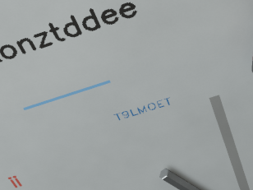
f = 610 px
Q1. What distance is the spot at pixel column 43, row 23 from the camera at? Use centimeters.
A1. The depth is 33.3 centimeters.

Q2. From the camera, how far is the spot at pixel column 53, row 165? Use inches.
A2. It's roughly 16.2 inches from the lens.

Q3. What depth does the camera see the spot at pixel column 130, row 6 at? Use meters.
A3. About 0.332 meters from the camera.

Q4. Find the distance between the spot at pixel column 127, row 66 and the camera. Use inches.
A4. It's roughly 14.2 inches from the lens.

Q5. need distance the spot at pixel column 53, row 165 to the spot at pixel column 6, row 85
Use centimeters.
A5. About 7.7 centimeters, straight-line.

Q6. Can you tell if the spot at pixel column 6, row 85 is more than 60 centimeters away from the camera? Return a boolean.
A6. false

